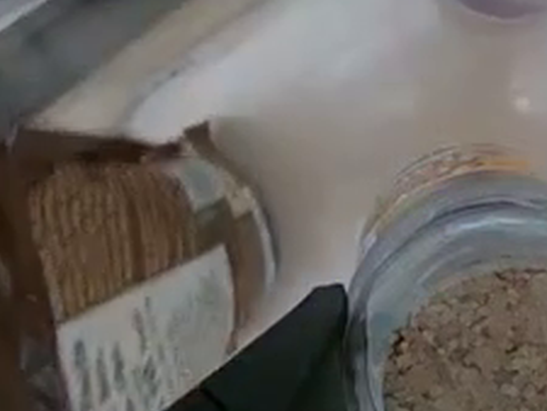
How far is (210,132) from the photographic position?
23.8cm

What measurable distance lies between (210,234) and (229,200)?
0.93 inches

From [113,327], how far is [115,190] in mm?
29

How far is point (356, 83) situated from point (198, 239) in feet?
0.225

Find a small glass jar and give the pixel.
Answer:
(514, 373)

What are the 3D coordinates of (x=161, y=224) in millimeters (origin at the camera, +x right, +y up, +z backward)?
(-23, -4, -178)

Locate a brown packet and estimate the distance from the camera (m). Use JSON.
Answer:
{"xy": [98, 300], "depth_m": 0.152}

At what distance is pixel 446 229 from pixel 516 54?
138 mm

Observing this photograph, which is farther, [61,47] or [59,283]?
[61,47]

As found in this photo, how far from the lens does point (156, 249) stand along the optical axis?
0.173m

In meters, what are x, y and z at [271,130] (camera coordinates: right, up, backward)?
(0.000, 0.022, -0.235)

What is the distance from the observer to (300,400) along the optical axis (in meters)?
0.075

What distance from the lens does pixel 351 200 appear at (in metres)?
0.232

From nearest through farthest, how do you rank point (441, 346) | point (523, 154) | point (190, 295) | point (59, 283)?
point (441, 346) < point (59, 283) < point (190, 295) < point (523, 154)

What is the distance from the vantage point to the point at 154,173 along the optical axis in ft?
0.636

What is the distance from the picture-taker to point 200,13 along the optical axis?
0.763ft

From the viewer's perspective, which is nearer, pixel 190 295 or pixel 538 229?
pixel 538 229

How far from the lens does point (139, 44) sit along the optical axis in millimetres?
237

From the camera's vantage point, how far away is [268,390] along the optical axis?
0.076 m
